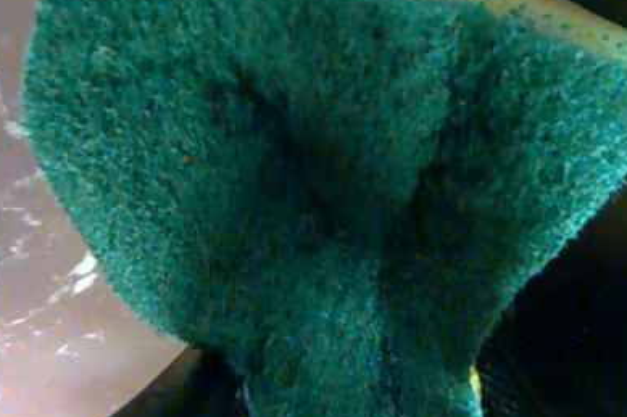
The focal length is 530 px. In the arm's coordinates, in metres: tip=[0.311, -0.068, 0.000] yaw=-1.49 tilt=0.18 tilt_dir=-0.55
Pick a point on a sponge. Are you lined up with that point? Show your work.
Sponge: pixel (340, 121)
Spot straight below the gripper: (357, 290)
Error right in the picture ≈ -0.005 m
Error up in the picture ≈ 0.044 m
Picture right, in the arm's axes = (cos(yaw), sin(yaw)) = (cos(-1.49), sin(-1.49)) = (0.081, -0.997)
Picture up, in the arm's axes = (-sin(yaw), cos(yaw)) = (0.997, 0.081)
Move = error right × picture right + error up × picture up = -0.005 × (0.081, -0.997) + 0.044 × (0.997, 0.081) = (0.043, 0.009) m
Goal = tip + move = (0.311, -0.068) + (0.043, 0.009) = (0.354, -0.059) m
Distance to move = √(0.043² + 0.009²) = 0.044 m
Lined up (within 0.02 m)? 0.044 ≥ 0.02, so no
